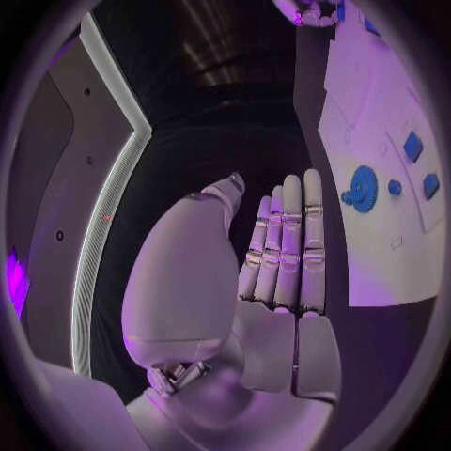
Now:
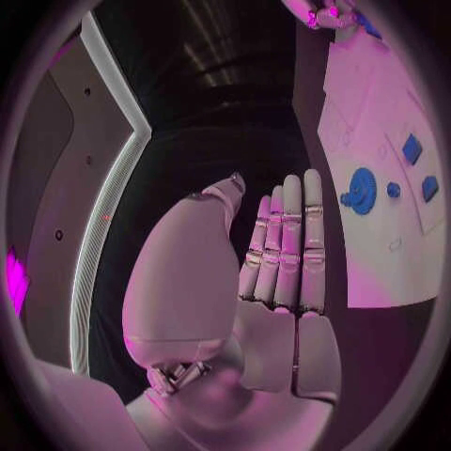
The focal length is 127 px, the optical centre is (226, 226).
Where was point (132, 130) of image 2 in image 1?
[133, 129]
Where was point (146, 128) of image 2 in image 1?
[146, 128]
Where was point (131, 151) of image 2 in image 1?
[131, 151]
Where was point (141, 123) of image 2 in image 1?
[141, 123]
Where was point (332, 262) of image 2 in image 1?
[332, 261]
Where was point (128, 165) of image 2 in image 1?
[128, 165]
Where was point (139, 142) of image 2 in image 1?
[139, 142]
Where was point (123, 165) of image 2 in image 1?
[123, 165]
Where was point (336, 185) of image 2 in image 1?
[337, 183]
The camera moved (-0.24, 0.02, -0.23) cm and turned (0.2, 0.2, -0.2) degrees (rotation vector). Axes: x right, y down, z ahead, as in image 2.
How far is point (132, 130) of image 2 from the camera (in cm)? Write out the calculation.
Match in image 1: (133, 129)
Lens distortion: too large to triangulate
Estimated depth ≈ 113.9 cm
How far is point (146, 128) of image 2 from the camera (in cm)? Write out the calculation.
Match in image 1: (146, 128)
Lens distortion: too large to triangulate
Estimated depth ≈ 128.9 cm
